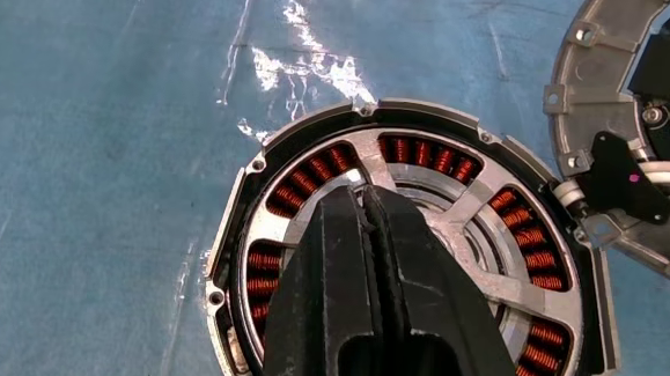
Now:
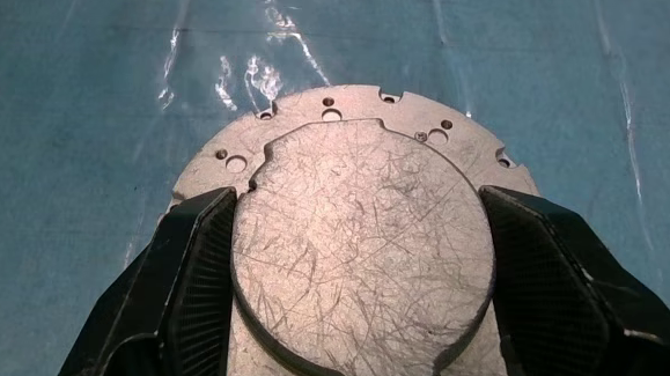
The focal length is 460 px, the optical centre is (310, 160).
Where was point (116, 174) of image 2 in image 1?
[172, 189]
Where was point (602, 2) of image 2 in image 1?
hidden
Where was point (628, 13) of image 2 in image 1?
out of view
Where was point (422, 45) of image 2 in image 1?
[483, 78]
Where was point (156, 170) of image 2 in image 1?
[213, 188]
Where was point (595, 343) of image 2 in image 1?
on the gripper
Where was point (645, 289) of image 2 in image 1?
on the gripper
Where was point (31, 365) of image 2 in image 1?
out of view
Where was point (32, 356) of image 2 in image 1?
out of view
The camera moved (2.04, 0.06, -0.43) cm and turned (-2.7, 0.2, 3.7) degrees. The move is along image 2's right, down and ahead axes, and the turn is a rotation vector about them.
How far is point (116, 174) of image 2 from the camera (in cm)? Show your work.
Match in image 1: (172, 189)
Lens distortion: small
With the camera's turn undone = (172, 189) rotated by (2.7, -0.2, -3.7) degrees = (172, 176)
Parallax in x = 172 - 116 = 56 px
Pixels from centre = 172 - 310 = -138 px
Depth = (focal length * move right - pixels from centre * move ahead) / parallax = (460 * 2.04 - (-138) * (-0.43)) / 56 = (938.4 - 59.34) / 56 = 879.06 / 56 = 15.7 cm
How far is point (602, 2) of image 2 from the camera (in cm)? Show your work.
Match in image 1: hidden, so can't triangulate
Depth by eye ~ 20.0 cm
